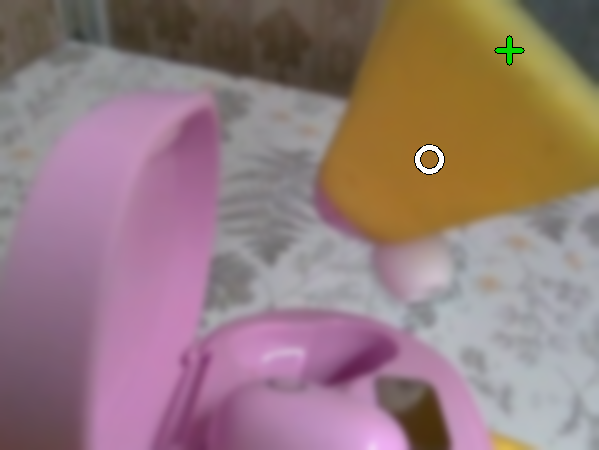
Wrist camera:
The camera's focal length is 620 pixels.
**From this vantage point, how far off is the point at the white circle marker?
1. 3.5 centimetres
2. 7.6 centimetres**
2

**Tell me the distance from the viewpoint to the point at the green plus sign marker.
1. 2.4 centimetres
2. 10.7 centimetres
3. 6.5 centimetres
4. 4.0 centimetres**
3

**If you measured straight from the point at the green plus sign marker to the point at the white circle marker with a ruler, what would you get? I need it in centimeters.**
1.7 centimetres

